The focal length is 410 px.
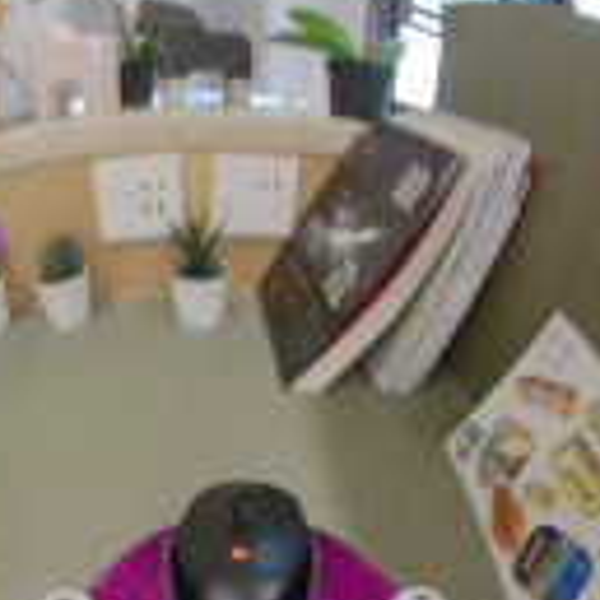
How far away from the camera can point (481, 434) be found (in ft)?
0.959

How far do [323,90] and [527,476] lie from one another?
75.4 centimetres

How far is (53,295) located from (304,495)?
1.022 feet

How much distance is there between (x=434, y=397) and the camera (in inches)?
14.78

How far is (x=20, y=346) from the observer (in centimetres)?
35.5

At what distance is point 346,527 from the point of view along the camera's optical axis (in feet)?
0.810

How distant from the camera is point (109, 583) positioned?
0.085m

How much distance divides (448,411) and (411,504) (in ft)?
0.383

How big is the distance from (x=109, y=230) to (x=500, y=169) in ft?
1.237

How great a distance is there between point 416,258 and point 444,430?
15.6cm

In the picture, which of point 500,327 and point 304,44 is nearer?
point 500,327

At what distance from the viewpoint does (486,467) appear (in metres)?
0.277

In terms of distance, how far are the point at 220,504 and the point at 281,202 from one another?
0.358 m

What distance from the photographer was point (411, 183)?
0.308 m

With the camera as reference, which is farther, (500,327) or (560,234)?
(500,327)

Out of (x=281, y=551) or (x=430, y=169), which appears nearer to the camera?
(x=281, y=551)

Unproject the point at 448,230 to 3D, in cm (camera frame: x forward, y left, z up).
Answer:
(29.2, -11.3, 5.6)

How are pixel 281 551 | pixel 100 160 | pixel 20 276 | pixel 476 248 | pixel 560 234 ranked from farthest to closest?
pixel 20 276
pixel 100 160
pixel 476 248
pixel 560 234
pixel 281 551

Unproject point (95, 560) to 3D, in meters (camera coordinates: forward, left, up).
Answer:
(0.192, 0.125, -0.160)

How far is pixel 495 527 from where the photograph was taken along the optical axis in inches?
9.58

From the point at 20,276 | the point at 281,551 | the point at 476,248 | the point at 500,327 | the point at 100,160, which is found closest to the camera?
the point at 281,551

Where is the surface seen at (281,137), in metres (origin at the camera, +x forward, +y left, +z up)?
(0.404, 0.014, 0.172)

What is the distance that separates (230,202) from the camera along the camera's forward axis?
42.2cm
